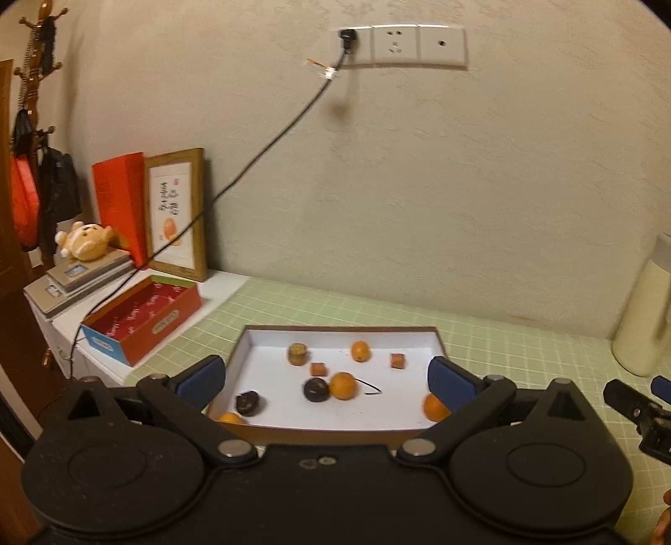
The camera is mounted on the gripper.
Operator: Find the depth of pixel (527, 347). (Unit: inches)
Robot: 19.3 in.
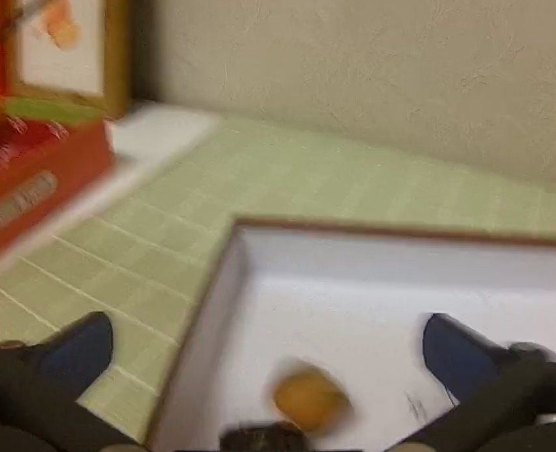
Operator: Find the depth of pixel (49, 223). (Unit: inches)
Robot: 14.8 in.
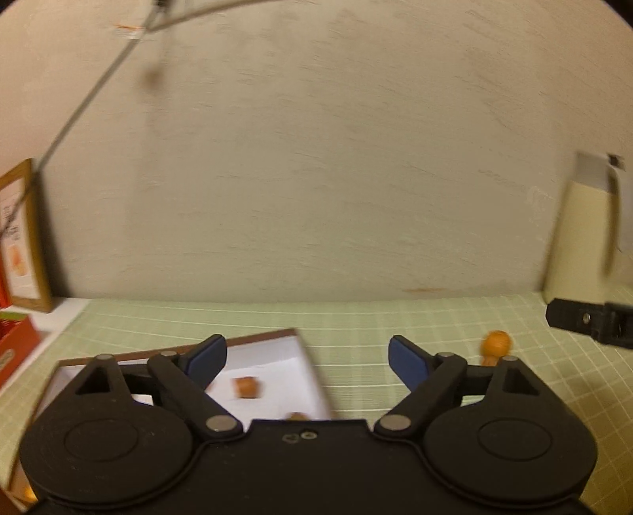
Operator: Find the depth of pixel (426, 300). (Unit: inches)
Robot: 17.3 in.
